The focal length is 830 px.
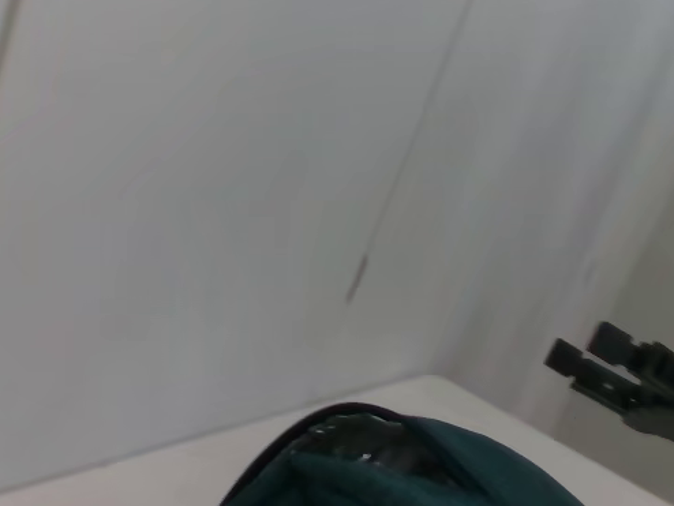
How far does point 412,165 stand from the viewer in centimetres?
69.4

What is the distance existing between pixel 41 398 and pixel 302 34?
0.851 ft

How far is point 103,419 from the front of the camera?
1.675ft

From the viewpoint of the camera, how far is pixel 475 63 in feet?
2.306

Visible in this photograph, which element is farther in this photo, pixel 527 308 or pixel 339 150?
pixel 527 308

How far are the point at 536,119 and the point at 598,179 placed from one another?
12.78 inches

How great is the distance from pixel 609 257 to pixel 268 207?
40.52 inches

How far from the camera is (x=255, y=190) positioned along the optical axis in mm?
533

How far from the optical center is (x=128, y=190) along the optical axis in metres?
0.443

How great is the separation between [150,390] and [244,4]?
25.0 centimetres

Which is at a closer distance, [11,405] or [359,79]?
[11,405]

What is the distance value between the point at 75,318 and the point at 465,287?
0.558m

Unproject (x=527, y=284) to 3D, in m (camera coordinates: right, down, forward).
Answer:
(0.255, 0.042, 1.117)

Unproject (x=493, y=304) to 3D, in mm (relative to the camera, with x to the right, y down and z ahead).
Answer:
(195, 65, 1042)

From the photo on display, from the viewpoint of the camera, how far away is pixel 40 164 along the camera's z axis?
1.280ft

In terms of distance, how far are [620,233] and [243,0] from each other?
112.5cm

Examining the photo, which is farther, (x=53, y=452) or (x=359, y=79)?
(x=359, y=79)

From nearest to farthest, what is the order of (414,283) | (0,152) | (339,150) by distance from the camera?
(0,152) < (339,150) < (414,283)

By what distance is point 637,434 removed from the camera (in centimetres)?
173.6

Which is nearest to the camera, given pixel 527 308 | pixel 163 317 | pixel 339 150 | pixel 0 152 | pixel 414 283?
pixel 0 152

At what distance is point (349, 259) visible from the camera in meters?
0.679

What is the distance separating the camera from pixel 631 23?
0.971 metres

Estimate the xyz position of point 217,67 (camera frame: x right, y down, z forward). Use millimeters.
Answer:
(-65, -102, 457)
